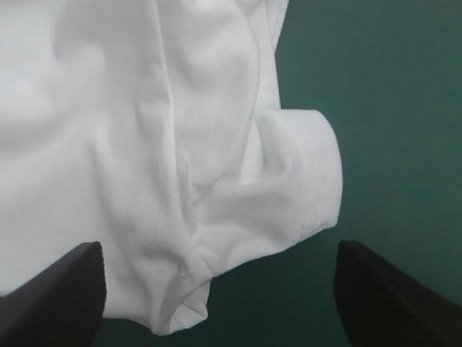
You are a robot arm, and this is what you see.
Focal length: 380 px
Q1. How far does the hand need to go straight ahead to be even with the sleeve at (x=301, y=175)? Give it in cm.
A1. 4.1 centimetres from the fingertips.

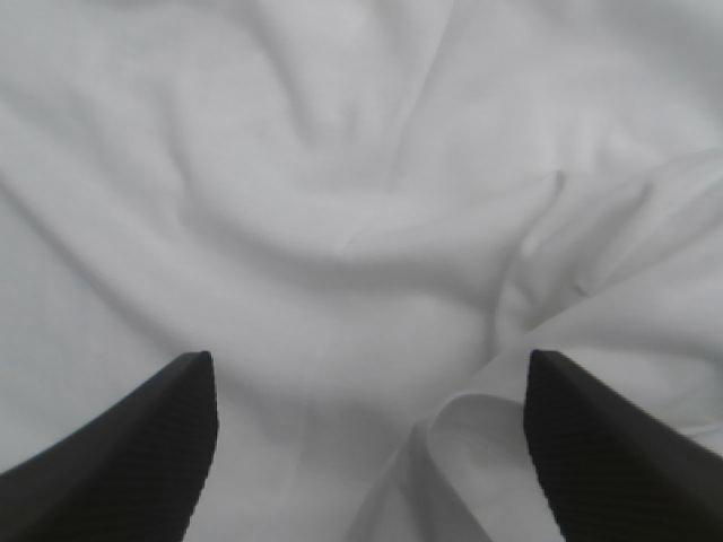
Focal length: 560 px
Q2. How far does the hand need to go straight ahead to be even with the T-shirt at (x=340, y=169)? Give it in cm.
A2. 10.1 centimetres from the fingertips.

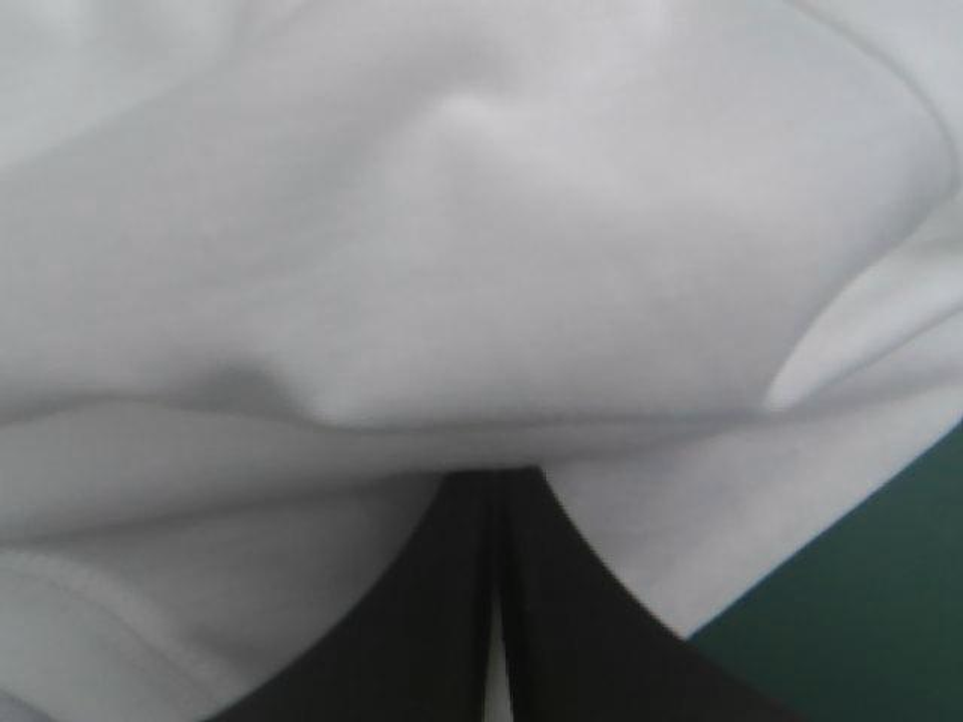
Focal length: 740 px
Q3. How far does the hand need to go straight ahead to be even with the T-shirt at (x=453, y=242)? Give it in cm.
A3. 0.9 centimetres from the fingertips.

